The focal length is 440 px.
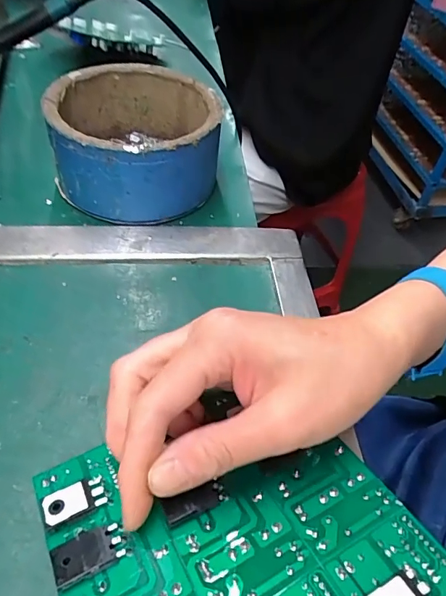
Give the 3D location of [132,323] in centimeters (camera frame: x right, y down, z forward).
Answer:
(-5.6, 1.5, 27.3)

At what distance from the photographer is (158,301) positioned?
0.285m

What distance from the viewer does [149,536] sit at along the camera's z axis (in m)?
0.177

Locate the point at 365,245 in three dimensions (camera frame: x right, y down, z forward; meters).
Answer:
(0.475, -0.175, 1.478)

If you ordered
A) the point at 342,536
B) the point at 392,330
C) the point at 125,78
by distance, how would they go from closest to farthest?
the point at 342,536, the point at 392,330, the point at 125,78

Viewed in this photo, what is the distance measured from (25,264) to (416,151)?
1.573m

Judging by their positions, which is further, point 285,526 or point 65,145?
point 65,145

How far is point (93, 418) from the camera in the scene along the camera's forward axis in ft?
0.761

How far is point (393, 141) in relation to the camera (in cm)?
152.8

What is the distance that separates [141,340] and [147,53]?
387 millimetres

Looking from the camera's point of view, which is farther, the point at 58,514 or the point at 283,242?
the point at 283,242

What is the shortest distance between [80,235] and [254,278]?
0.124 metres

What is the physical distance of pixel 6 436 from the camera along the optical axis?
22.2 centimetres

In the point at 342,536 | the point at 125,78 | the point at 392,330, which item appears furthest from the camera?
the point at 125,78

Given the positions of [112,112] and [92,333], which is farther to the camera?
[112,112]

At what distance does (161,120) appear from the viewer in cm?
38.0

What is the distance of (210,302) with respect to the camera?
289 mm

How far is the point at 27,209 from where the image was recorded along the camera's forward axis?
12.67 inches

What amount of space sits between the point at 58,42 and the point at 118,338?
37.0cm

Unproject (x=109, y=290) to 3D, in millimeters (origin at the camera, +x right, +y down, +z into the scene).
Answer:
(-73, -5, 286)

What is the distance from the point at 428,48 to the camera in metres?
1.545

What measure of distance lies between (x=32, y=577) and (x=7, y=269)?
0.181 m

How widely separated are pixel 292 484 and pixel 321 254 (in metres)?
1.296
